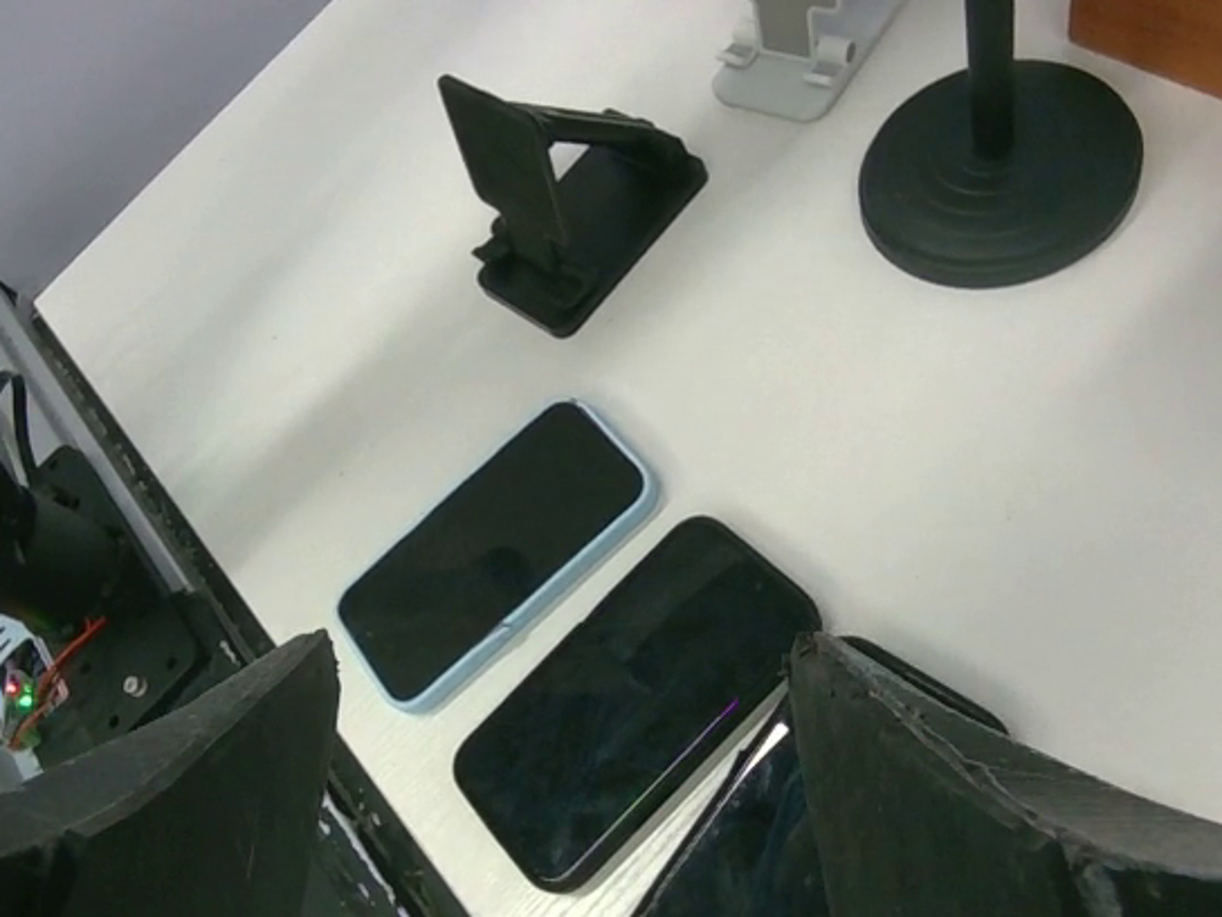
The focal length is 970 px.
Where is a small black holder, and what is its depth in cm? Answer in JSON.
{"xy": [580, 264], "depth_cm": 47.8}
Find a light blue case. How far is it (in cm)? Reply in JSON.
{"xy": [639, 511], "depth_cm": 41.2}
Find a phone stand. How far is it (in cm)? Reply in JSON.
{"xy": [791, 57], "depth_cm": 47.6}
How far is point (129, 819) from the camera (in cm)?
7.9
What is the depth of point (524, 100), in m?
0.556
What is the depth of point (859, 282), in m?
0.425
